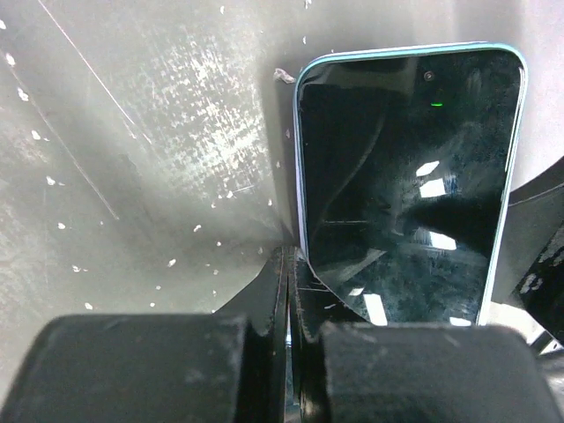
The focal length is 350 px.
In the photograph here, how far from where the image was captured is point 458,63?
113 millimetres

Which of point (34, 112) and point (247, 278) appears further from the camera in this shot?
point (247, 278)

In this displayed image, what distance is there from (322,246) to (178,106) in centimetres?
7.6

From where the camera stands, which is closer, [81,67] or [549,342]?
[81,67]

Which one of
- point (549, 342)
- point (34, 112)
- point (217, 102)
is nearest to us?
point (34, 112)

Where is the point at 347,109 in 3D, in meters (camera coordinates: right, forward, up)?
(0.022, 0.124, 0.037)

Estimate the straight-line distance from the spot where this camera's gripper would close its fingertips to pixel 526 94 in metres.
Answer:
0.177

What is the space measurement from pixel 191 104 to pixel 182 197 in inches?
1.27

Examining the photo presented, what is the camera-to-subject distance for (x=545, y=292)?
161mm

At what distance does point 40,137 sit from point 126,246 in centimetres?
4.2

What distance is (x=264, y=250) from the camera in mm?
147

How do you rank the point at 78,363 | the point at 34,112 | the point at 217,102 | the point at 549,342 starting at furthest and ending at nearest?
the point at 549,342 → the point at 217,102 → the point at 34,112 → the point at 78,363

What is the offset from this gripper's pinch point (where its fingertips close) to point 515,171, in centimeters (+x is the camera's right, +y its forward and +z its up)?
(14.9, 7.4, 4.6)

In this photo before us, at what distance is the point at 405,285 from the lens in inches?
5.73

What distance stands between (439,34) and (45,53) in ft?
0.509

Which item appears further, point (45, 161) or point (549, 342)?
point (549, 342)

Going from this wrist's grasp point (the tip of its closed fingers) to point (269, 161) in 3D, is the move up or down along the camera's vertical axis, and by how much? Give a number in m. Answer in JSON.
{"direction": "up", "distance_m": 0.039}

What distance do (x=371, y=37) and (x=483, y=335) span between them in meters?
0.137

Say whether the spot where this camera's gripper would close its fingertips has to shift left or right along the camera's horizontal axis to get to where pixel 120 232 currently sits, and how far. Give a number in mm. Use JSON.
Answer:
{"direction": "left", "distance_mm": 57}

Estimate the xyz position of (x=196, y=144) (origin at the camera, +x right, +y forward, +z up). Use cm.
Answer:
(-3.1, 11.9, 2.4)

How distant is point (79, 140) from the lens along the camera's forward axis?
0.102 m

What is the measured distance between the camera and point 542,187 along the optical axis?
5.83 inches

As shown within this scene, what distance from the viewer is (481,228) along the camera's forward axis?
0.140m

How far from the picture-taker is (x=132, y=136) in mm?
109

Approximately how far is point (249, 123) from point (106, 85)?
0.156 feet

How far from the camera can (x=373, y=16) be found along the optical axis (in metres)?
0.137

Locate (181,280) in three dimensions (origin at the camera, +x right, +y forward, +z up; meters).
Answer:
(-0.040, 0.132, -0.026)
